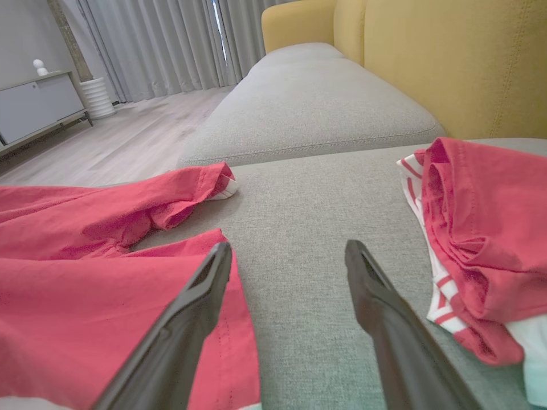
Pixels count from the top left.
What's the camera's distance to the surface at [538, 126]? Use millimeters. 437
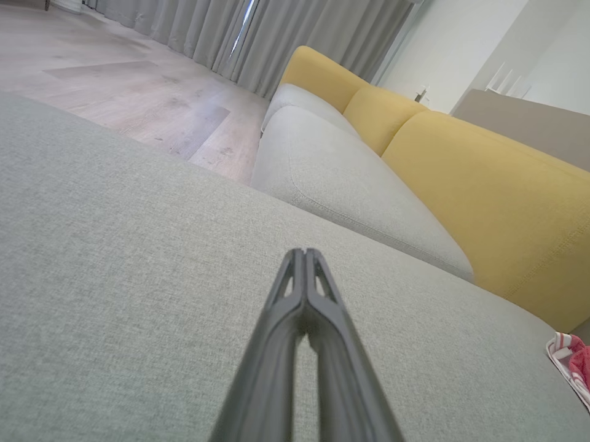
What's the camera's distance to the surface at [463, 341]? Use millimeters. 308
